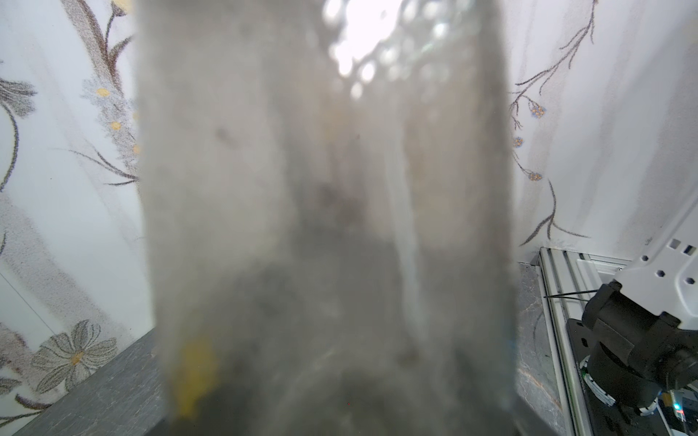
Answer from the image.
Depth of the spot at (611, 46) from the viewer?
Approximately 43.6 cm.
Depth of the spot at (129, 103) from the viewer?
Approximately 46.4 cm.
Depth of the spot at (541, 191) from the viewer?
Approximately 56.1 cm.
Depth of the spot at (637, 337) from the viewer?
Approximately 25.4 cm.
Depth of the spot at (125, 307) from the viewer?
Approximately 48.7 cm.
